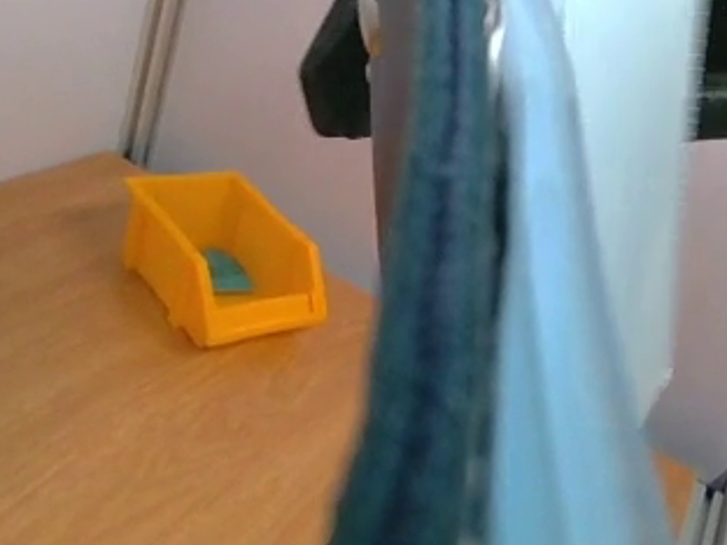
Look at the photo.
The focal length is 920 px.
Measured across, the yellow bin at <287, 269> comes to 17.3 centimeters.
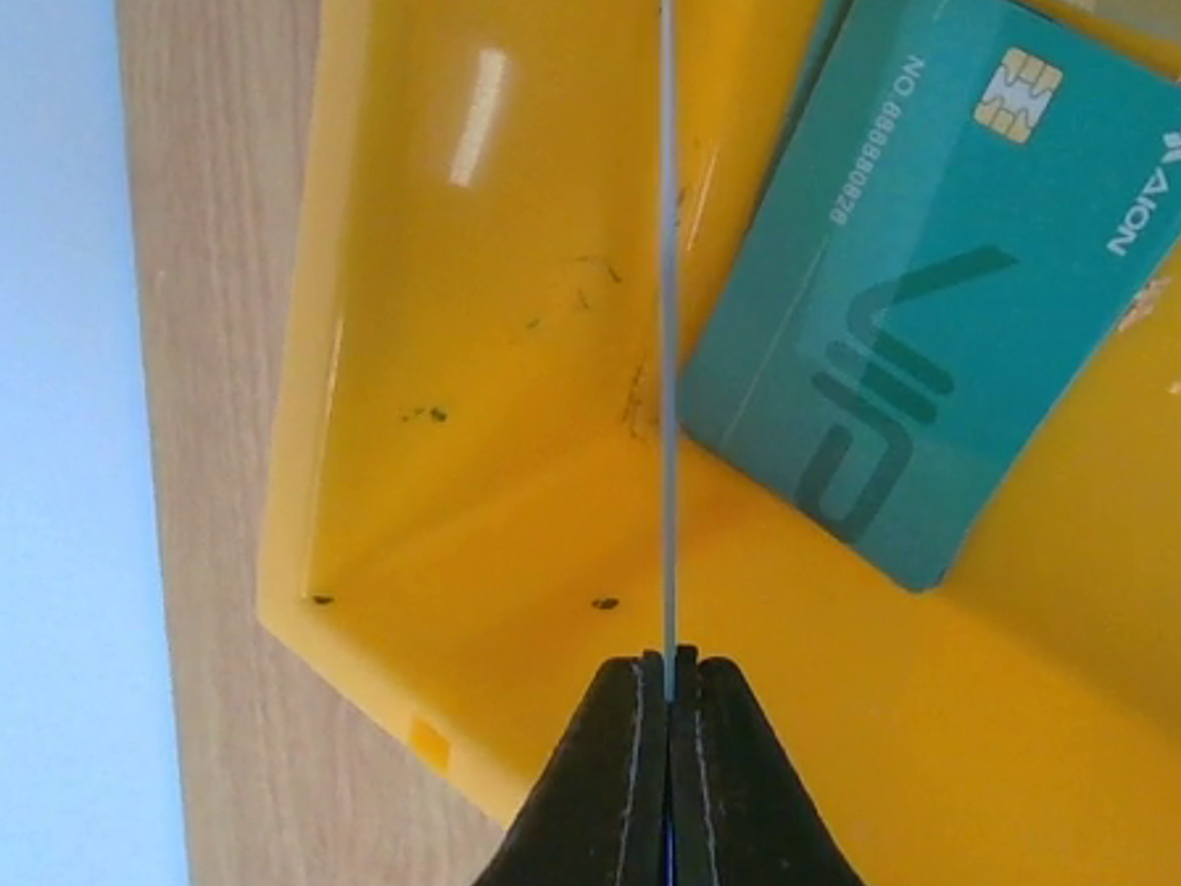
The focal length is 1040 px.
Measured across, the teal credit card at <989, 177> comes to 5.5 centimeters.
